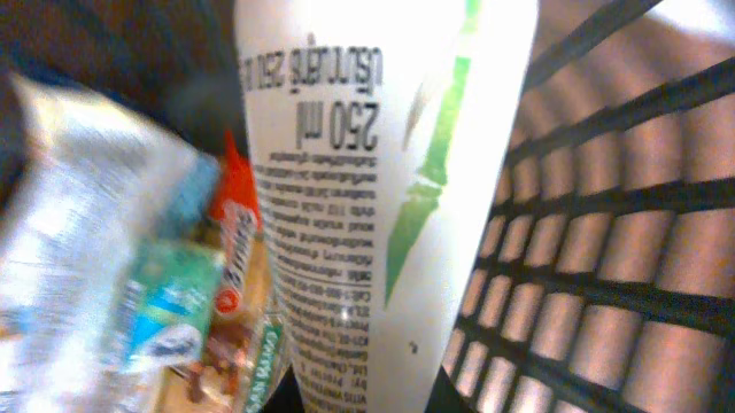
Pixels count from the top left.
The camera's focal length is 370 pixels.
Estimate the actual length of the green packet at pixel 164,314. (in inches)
3.0 inches
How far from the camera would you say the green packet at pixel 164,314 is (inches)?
8.8 inches
